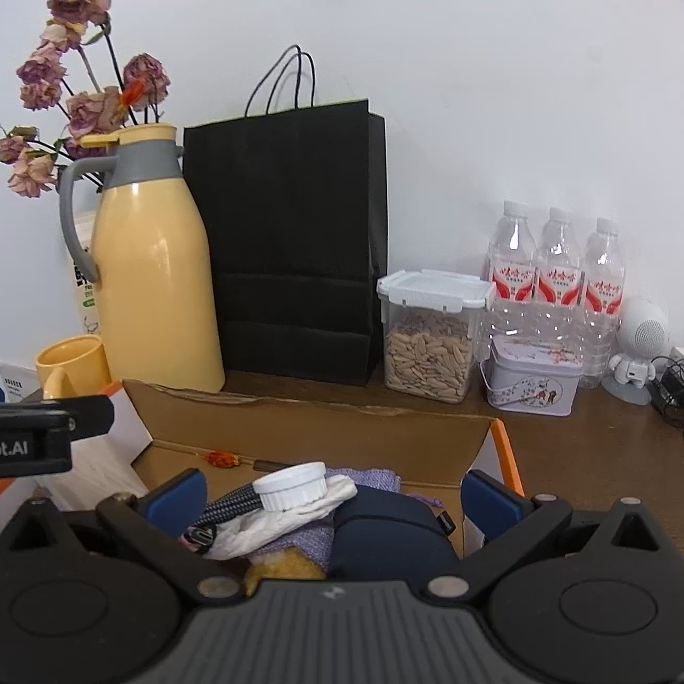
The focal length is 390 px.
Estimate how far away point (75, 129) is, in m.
0.319
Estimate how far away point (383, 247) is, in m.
0.463
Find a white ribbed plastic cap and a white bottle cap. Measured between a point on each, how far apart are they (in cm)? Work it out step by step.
White ribbed plastic cap: at (607, 227), depth ~ 37.6 cm
White bottle cap: at (298, 485), depth ~ 20.0 cm
Offset across the image ~ 43.8 cm
Depth offset = 37.6 - 20.0 = 17.6 cm
Straight-line distance = sqrt(offset across the image**2 + depth offset**2) = sqrt(43.8**2 + 17.6**2) = 47.2 cm
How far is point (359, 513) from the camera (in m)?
0.200
